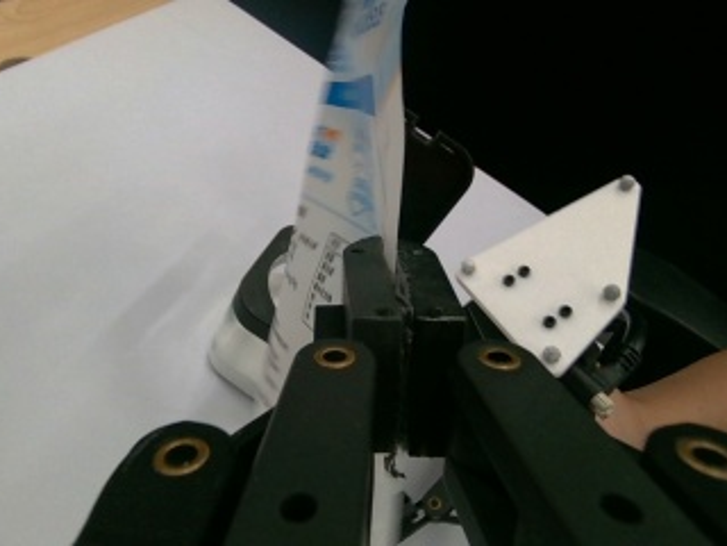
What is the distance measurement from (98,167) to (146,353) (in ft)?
0.493

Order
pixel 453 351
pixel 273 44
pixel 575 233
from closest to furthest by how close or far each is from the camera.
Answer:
pixel 453 351
pixel 575 233
pixel 273 44

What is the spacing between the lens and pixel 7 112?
1.100 ft

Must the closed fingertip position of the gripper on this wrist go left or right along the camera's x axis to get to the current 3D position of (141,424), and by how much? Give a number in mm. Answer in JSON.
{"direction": "left", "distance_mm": 125}

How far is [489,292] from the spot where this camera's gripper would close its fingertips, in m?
0.094

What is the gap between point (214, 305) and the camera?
1.066 ft

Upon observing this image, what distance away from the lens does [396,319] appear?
0.274 ft

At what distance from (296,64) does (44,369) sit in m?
0.403

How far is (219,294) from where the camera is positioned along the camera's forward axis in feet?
1.086

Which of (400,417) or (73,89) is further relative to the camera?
(73,89)

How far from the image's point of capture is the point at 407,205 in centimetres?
27.6

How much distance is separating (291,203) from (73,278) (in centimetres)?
17.8

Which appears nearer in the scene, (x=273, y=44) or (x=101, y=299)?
(x=101, y=299)

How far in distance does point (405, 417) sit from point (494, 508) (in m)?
0.022

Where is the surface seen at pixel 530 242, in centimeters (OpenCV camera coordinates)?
(6.6, -1.2, 20.0)

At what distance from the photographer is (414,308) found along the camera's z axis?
0.285 feet

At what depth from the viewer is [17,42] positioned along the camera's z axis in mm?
400

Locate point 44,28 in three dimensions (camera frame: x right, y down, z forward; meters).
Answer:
(-0.286, -0.219, 0.423)

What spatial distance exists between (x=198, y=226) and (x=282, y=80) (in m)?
0.223

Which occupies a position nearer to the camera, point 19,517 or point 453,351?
point 453,351

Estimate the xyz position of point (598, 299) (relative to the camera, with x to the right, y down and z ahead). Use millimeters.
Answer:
(85, 9, 184)

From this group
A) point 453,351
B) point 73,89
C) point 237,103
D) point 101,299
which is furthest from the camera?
point 237,103

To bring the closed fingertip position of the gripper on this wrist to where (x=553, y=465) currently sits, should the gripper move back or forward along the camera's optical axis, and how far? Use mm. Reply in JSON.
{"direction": "back", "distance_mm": 55}

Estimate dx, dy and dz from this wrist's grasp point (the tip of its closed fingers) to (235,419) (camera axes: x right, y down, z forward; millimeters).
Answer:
(-80, 85, 177)

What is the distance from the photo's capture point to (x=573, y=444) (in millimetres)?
60

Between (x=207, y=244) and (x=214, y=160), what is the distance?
0.289ft

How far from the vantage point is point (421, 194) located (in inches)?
10.68
